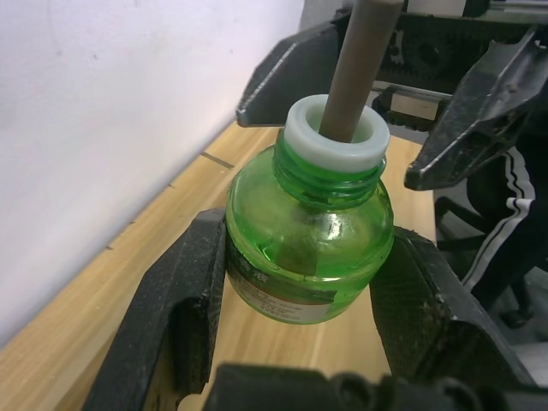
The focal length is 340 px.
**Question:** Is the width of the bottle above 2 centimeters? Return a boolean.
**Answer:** True

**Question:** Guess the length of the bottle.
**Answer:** 5.5 centimeters

